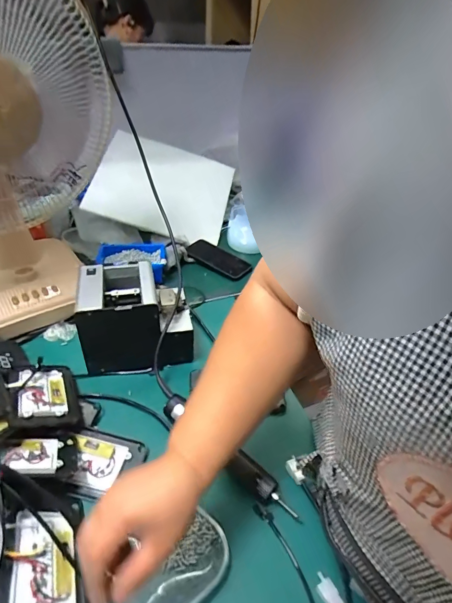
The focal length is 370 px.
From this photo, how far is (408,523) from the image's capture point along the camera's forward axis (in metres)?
0.250

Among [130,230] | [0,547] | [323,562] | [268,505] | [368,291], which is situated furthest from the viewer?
[130,230]

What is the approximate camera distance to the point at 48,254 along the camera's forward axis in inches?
31.97

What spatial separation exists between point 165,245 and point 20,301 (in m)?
0.351

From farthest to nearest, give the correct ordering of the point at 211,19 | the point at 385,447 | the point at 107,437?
the point at 211,19 > the point at 107,437 > the point at 385,447

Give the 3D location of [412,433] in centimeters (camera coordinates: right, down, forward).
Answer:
(10.9, 7.7, 21.7)

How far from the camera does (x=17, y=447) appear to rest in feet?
1.551

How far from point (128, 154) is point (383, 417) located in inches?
39.03

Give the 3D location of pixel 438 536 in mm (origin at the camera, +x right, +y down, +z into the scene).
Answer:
(131, 145, 229)

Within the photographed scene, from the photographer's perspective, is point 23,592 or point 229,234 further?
point 229,234

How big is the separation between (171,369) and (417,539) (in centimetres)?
47.3

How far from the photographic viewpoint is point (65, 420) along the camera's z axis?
1.683ft

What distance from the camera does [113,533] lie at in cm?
29.7

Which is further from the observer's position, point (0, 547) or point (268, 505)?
point (268, 505)

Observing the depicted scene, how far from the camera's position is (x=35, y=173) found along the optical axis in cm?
95.8

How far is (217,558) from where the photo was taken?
433 mm

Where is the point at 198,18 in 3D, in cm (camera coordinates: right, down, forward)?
(-14.8, -154.7, 203.3)

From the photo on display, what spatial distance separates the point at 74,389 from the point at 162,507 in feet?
1.133

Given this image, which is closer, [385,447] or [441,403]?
[441,403]

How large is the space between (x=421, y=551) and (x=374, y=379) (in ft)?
0.414

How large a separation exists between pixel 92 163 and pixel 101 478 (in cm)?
53.2

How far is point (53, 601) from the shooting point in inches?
14.45

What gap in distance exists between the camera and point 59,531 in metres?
0.429
